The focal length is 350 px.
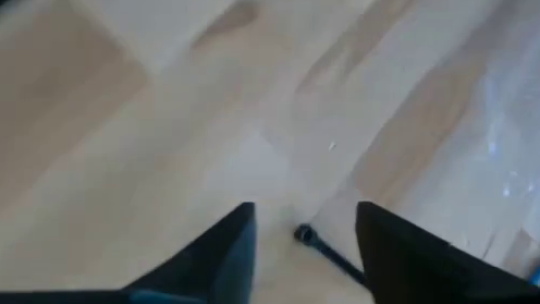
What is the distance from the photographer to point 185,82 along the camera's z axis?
0.474 feet

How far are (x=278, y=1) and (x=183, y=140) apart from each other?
0.077 metres

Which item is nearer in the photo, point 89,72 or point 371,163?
point 89,72

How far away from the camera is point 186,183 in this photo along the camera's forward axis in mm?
138

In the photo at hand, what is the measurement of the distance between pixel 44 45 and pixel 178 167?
0.067m

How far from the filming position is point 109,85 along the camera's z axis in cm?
13.6

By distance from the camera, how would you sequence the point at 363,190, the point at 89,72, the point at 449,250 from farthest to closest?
the point at 363,190, the point at 89,72, the point at 449,250

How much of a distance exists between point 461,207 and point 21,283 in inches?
7.31

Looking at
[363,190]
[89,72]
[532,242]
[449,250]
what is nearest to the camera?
[449,250]

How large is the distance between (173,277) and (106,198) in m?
0.081

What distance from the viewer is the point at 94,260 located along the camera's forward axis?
12.6cm

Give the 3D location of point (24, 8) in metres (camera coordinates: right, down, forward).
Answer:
(-0.091, -0.053, 0.133)

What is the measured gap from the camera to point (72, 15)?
0.137 metres

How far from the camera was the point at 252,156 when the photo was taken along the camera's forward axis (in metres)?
0.147

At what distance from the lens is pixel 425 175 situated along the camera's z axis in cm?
16.7

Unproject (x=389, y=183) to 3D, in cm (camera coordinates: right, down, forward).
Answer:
(5.5, 1.5, 16.2)

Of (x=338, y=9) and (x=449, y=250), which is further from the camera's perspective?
(x=338, y=9)

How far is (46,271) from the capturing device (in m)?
0.121

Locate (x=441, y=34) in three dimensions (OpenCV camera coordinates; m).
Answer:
(0.090, -0.062, 0.183)

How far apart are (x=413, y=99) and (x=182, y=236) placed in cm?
12.5

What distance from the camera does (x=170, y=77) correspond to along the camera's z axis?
5.63 inches

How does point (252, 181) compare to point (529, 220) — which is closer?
point (252, 181)
